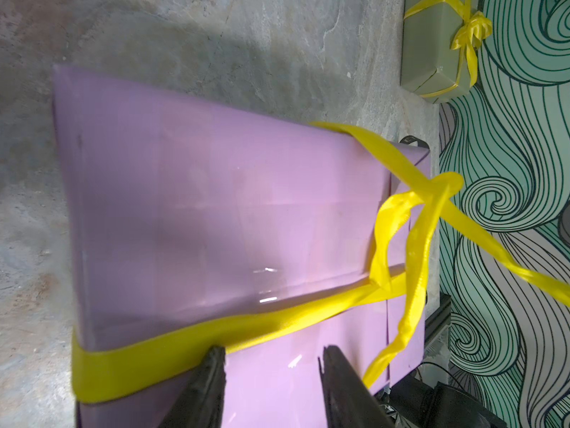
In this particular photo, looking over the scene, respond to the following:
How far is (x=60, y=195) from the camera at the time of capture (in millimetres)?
156

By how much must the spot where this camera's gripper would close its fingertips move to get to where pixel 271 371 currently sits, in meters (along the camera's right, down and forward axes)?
(-0.002, 0.020, 0.022)

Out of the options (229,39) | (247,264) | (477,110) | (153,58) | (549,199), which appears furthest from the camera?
(477,110)

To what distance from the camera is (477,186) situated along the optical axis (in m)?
0.577

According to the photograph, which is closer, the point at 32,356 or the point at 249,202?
the point at 249,202

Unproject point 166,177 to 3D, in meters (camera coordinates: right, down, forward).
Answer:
(-0.041, -0.012, 0.082)

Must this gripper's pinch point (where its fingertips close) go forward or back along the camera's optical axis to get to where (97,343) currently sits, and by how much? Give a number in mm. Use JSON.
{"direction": "back", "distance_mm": 25}

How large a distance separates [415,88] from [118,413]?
528 millimetres

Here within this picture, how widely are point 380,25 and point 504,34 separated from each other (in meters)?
0.322

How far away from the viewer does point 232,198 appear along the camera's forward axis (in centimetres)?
9.8

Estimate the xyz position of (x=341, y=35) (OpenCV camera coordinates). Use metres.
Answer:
(0.074, -0.221, 0.326)

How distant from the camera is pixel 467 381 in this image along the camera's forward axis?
0.650m

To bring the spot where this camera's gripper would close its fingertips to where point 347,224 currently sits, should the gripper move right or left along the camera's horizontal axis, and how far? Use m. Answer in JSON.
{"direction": "right", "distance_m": 0.041}

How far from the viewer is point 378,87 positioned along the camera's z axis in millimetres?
387

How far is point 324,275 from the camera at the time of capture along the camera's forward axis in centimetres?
13.2

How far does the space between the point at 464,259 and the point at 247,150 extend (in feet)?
2.299

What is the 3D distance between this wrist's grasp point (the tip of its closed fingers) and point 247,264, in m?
0.035

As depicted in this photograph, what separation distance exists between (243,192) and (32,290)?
16.6 cm

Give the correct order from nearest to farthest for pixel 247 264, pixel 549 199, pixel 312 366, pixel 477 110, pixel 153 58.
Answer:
1. pixel 247 264
2. pixel 312 366
3. pixel 153 58
4. pixel 549 199
5. pixel 477 110

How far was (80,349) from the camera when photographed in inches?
2.70

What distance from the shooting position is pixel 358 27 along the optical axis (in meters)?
0.348

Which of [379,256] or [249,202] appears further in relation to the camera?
[379,256]

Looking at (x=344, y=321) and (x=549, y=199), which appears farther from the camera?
(x=549, y=199)

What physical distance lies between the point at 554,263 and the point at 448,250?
0.176m

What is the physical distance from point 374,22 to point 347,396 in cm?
45.4

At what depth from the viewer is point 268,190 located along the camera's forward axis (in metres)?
0.109

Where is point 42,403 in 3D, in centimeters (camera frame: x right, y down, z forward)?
(-16.7, 12.2, 15.3)
